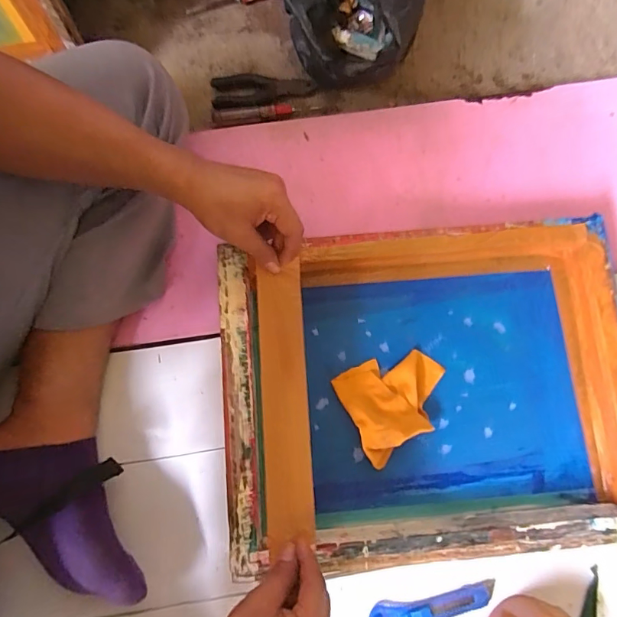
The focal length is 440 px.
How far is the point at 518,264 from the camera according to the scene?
55.3 centimetres

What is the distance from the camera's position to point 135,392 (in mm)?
540

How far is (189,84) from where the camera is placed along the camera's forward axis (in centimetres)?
58.9

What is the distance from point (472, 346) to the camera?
547 millimetres

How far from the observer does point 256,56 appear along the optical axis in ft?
1.93

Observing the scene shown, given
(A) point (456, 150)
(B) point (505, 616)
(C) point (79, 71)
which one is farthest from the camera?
(A) point (456, 150)

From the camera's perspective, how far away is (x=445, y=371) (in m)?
0.54

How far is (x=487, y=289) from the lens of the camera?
0.55m

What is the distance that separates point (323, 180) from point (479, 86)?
27.6cm

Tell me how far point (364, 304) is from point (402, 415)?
0.14 metres

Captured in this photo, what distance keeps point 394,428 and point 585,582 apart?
10.70 inches

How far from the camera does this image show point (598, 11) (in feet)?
1.97

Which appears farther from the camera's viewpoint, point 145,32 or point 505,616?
point 145,32

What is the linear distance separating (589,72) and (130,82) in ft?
2.06

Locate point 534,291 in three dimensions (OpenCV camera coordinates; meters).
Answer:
(0.285, -0.025, 0.547)

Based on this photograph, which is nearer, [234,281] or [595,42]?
[234,281]

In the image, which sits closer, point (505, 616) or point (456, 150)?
point (505, 616)

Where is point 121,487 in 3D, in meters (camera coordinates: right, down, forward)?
(-0.220, 0.207, 0.534)

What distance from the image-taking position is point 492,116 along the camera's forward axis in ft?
1.89

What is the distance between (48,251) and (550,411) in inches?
23.39

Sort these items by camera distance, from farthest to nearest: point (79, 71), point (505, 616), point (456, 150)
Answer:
point (456, 150) > point (505, 616) > point (79, 71)

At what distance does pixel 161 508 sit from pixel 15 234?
34.3 centimetres

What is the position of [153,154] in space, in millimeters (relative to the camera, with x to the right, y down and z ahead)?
(-141, -142, 386)
